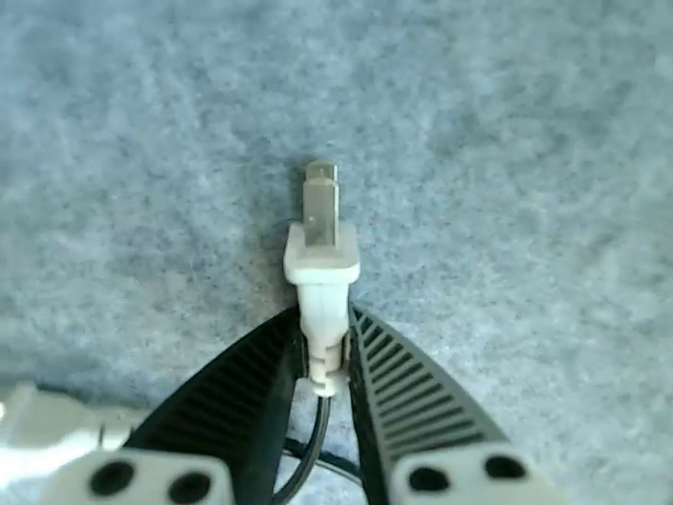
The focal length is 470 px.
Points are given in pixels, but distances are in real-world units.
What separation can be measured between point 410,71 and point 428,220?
0.119ft

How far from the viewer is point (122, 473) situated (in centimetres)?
7.6

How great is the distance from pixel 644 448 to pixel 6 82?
20.7 centimetres

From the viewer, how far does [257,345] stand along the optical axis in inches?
4.37

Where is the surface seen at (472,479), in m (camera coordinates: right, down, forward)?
(0.021, 0.035, 0.074)

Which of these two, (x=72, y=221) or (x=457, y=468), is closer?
(x=457, y=468)

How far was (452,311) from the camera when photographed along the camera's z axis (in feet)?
0.437

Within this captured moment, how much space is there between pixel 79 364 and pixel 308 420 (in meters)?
0.069

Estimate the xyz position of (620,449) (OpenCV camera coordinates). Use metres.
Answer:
(0.092, 0.063, 0.154)

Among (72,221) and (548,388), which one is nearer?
(72,221)

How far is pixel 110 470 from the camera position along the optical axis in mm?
76

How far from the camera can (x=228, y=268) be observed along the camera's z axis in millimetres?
126

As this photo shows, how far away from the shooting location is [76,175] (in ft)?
0.378

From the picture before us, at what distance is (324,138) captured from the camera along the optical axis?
4.43 inches

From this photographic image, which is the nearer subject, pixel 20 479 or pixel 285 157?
pixel 285 157

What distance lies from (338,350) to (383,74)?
0.219ft

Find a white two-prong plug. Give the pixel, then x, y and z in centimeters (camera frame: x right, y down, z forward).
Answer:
(321, 258), at (-0.3, 0.1, 10.7)

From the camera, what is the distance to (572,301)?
13.1 centimetres
